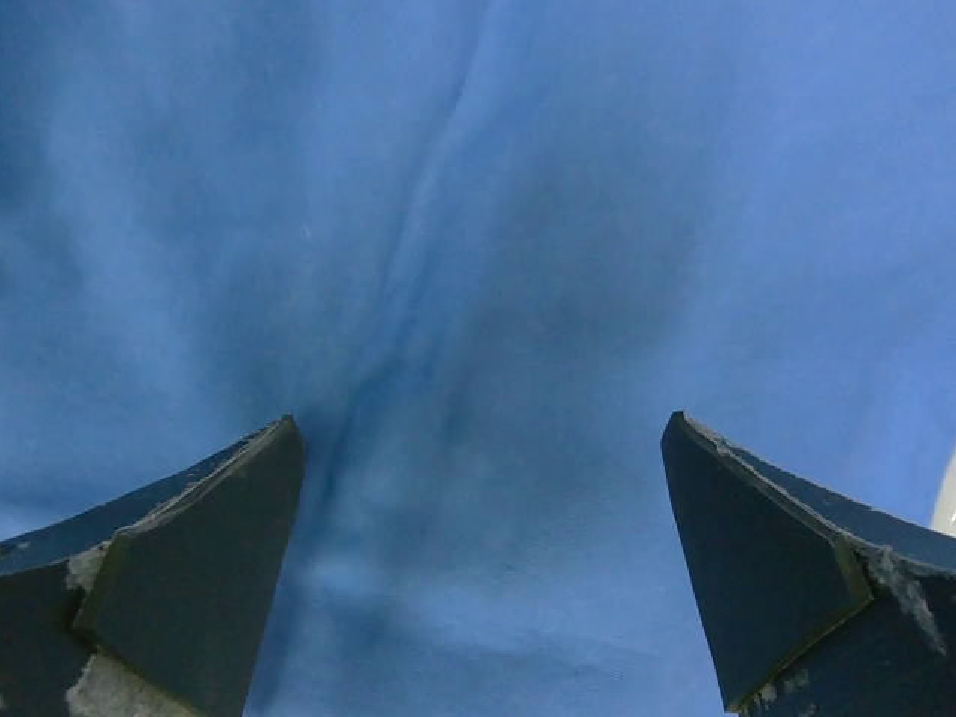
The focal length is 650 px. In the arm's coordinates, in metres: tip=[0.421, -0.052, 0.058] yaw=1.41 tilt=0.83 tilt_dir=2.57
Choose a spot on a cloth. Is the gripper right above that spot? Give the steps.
Cloth: at (475, 230)
Where the gripper would land: (421, 397)
Error right in the picture ≈ 0.016 m
Error up in the picture ≈ 0.049 m
Picture right, in the arm's axes = (cos(yaw), sin(yaw)) = (cos(1.41), sin(1.41)) = (0.160, 0.987)
Picture up, in the arm's axes = (-sin(yaw), cos(yaw)) = (-0.987, 0.160)
Move = error right × picture right + error up × picture up = 0.016 × (0.160, 0.987) + 0.049 × (-0.987, 0.160) = (-0.046, 0.024) m
New position = tip + move = (0.421, -0.052) + (-0.046, 0.024) = (0.375, -0.028) m
Length of the move = √((-0.046)² + 0.024²) = 0.052 m
Lined up (within 0.02 m)? 0.052 ≥ 0.02, so no
